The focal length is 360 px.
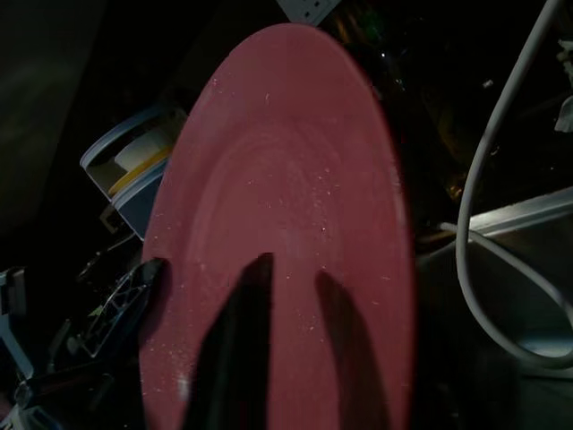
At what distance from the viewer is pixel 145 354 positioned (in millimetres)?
221

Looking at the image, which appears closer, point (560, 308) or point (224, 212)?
point (224, 212)

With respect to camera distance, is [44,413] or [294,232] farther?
[44,413]

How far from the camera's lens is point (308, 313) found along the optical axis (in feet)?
0.388

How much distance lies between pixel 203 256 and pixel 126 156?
53.5 cm

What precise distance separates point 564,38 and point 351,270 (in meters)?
0.406

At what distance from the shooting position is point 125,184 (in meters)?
0.662

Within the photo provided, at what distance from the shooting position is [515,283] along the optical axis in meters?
0.429

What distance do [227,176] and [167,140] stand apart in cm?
53.8

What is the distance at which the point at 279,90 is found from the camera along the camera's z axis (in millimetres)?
152

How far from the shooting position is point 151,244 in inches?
9.54

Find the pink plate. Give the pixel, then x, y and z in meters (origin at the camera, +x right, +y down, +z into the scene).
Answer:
(286, 179), at (0.000, -0.014, 0.153)

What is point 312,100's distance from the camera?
0.418ft

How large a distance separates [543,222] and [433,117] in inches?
6.63

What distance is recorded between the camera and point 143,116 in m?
0.676

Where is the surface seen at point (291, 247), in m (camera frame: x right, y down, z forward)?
(0.002, 0.014, 0.141)

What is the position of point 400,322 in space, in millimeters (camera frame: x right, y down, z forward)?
(21, 20, 66)
